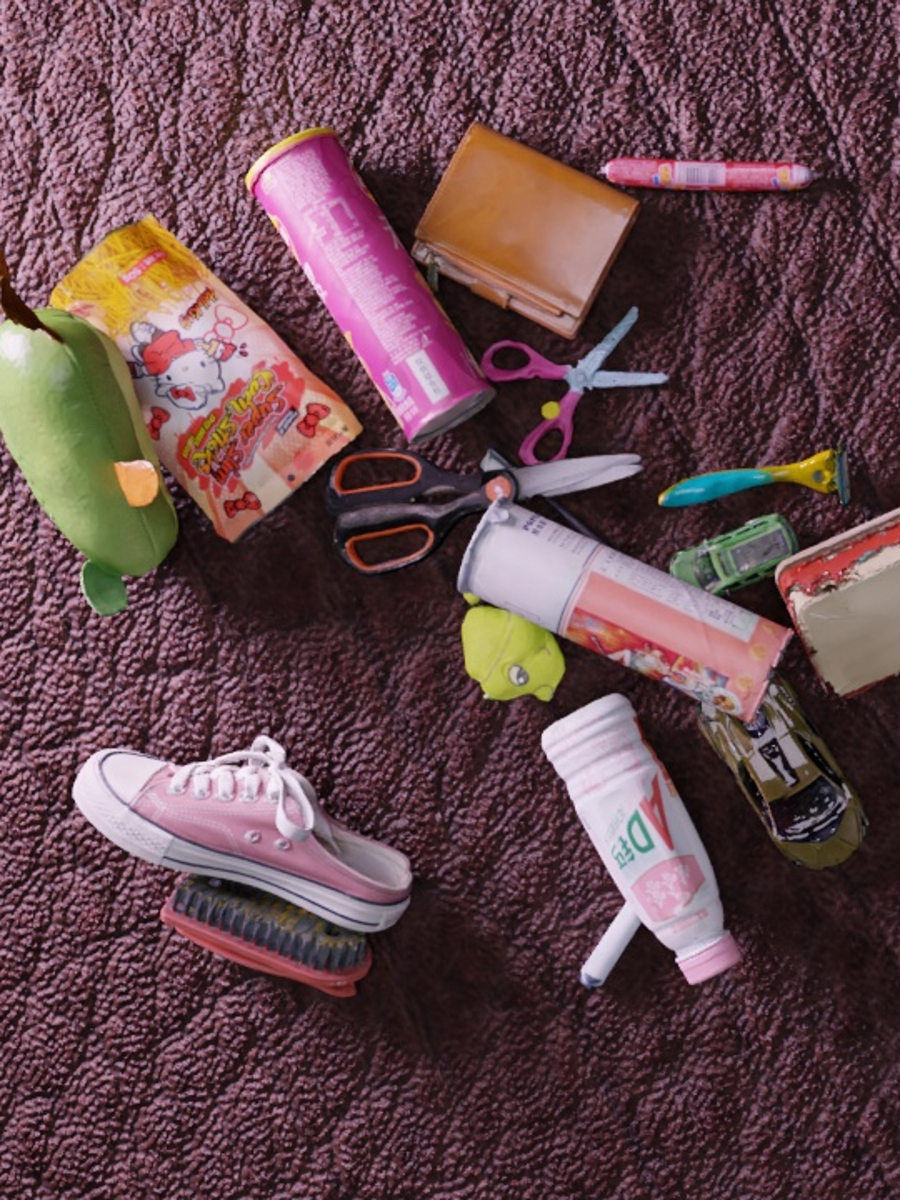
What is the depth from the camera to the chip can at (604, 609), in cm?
100.8
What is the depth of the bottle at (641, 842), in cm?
103.5
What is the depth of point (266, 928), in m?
1.04
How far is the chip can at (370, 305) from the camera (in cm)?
104.2
